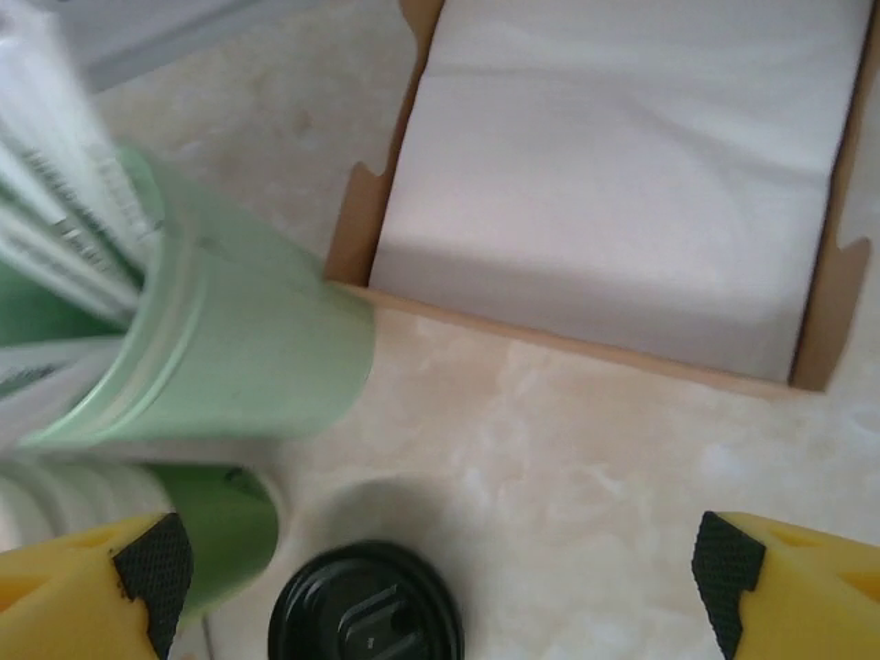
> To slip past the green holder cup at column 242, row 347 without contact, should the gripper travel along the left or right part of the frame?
Right
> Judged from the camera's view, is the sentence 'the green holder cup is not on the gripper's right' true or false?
True
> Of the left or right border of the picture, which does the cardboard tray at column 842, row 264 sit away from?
Left
